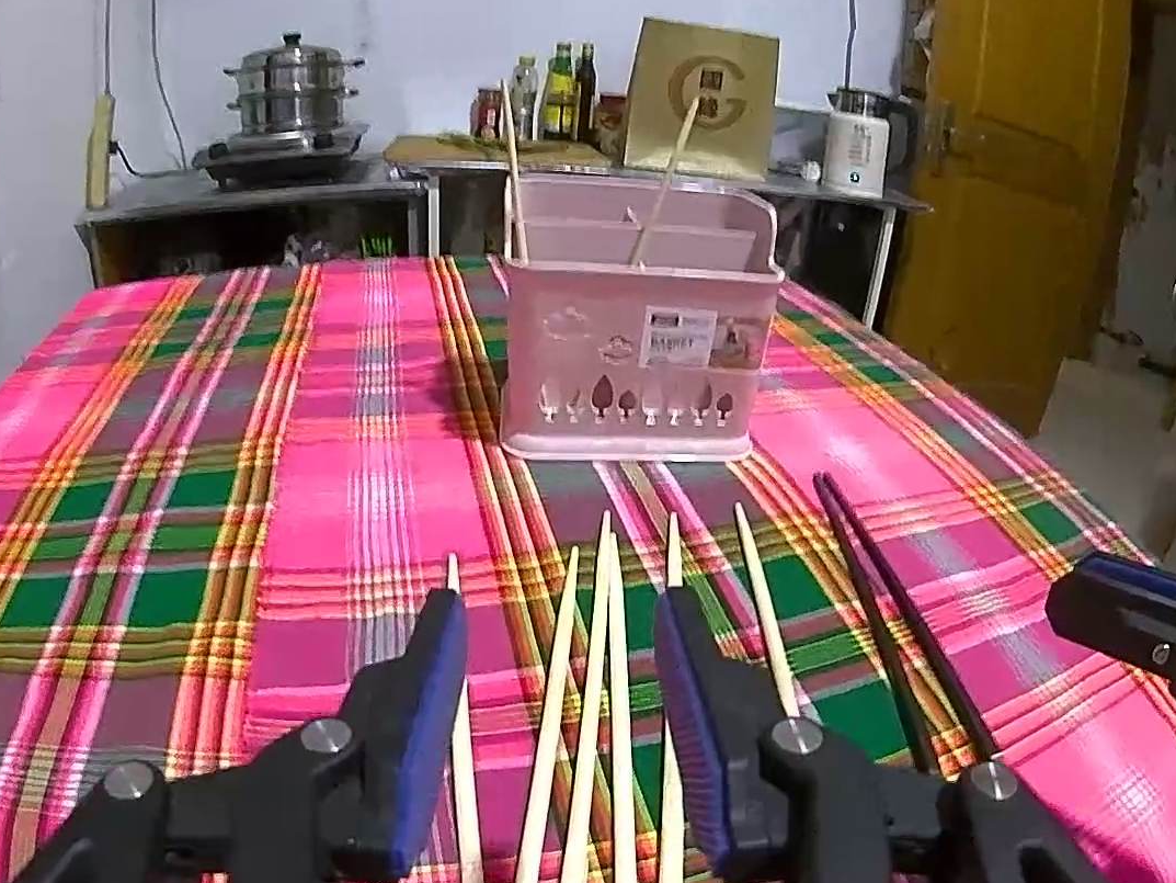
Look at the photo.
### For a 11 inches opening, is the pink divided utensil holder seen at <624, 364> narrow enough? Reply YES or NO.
YES

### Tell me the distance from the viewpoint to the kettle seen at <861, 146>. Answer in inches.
~48.9 inches

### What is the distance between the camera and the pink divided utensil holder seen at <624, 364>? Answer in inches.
~13.8 inches

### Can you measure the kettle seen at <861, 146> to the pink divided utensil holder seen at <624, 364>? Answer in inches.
~48.2 inches

